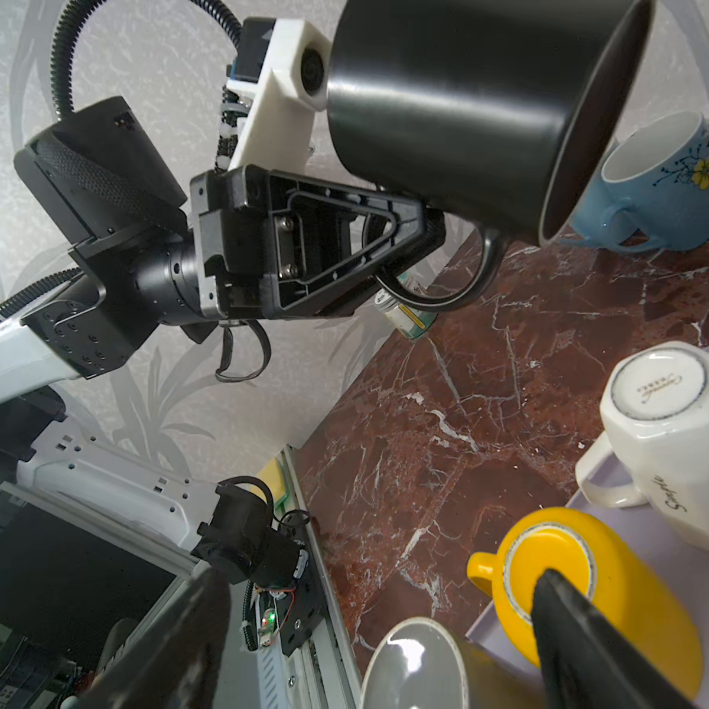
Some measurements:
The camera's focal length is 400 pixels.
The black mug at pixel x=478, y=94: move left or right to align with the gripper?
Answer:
left
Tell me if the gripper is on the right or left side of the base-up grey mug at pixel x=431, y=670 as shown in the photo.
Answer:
left
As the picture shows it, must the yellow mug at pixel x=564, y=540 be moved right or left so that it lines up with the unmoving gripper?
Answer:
left
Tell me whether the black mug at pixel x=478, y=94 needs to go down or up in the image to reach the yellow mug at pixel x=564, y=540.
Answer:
down
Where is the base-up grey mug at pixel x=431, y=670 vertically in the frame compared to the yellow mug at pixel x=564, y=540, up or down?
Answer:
down
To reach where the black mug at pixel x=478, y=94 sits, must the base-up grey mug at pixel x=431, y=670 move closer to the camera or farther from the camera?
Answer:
closer
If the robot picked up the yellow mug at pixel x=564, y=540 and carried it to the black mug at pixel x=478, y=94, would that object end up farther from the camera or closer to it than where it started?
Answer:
closer
